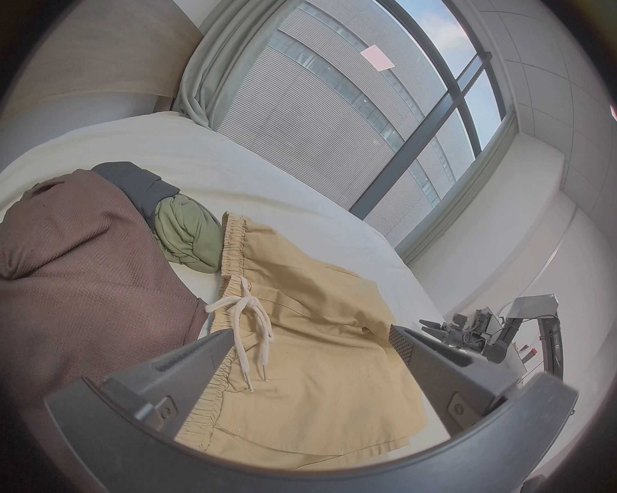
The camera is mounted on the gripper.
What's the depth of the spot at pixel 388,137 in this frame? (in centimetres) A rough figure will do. Approximately 114 cm
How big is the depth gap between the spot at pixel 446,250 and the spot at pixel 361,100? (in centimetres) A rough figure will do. Approximately 70 cm
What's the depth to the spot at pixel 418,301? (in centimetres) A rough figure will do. Approximately 73 cm
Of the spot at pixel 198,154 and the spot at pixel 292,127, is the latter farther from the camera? Yes
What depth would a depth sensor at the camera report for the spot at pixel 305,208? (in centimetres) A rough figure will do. Approximately 64 cm
